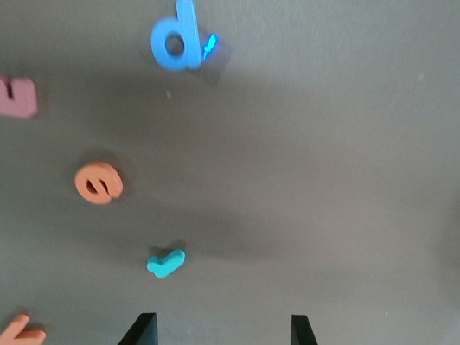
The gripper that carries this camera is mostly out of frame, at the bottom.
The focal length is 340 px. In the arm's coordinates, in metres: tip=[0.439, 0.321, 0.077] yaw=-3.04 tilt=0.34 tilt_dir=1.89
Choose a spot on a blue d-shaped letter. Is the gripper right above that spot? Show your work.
Blue d-shaped letter: at (183, 28)
Where the gripper would land: (223, 242)
Offset right in the image ≈ -0.014 m
Offset up in the image ≈ 0.135 m
Image right, in the arm's axes = (cos(yaw), sin(yaw)) = (cos(-3.04), sin(-3.04)) = (-0.995, -0.101)
Image up, in the arm's axes = (-sin(yaw), cos(yaw)) = (0.101, -0.995)
Move = offset right · image right + offset up · image up = -0.014 · (-0.995, -0.101) + 0.135 · (0.101, -0.995) = (0.028, -0.133) m
New position = tip + move = (0.439, 0.321) + (0.028, -0.133) = (0.467, 0.188) m
Distance to move = √(0.028² + (-0.133)²) = 0.136 m
Lined up (within 0.02 m)? 0.136 ≥ 0.02, so no
